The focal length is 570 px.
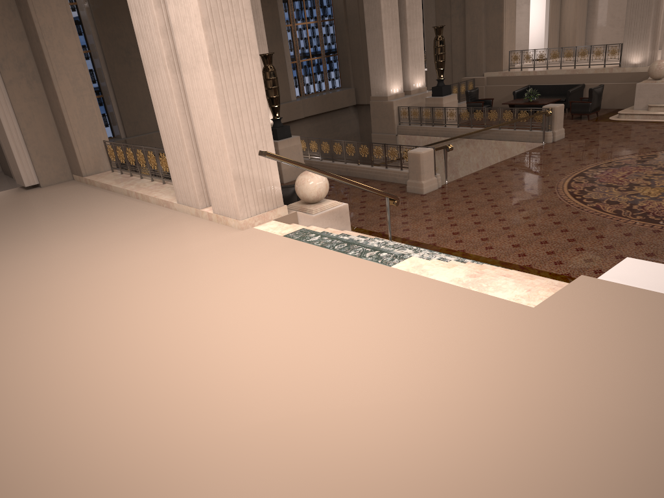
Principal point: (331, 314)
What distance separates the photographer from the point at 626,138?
13305 millimetres

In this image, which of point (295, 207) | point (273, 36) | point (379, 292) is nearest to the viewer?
point (379, 292)

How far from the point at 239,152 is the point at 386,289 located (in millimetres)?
3017

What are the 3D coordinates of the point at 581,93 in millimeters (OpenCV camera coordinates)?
(7490, -6638, 17117)

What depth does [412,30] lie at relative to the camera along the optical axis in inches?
669

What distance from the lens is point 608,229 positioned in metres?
8.43

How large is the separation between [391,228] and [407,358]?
5825 mm

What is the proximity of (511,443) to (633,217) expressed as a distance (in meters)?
6.99

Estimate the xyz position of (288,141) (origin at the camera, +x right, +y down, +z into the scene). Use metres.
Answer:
(-1.02, -4.01, 13.25)

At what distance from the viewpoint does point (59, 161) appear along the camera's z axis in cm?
1164

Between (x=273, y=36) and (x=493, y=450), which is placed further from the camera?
(x=273, y=36)

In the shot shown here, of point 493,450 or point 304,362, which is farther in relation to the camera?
point 304,362

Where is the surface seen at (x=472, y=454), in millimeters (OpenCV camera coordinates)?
(775, 771, 3154)

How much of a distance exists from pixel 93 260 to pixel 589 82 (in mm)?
15903

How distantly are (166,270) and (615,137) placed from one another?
11772 mm

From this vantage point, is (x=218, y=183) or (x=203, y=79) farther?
(x=218, y=183)

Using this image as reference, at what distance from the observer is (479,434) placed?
3.29m

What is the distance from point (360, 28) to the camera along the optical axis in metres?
23.2

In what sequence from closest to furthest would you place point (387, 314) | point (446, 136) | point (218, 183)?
1. point (387, 314)
2. point (218, 183)
3. point (446, 136)

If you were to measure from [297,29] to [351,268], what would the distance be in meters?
20.3

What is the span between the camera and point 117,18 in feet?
58.3

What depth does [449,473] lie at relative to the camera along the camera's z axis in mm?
3044

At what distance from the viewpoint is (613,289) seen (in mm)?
4670
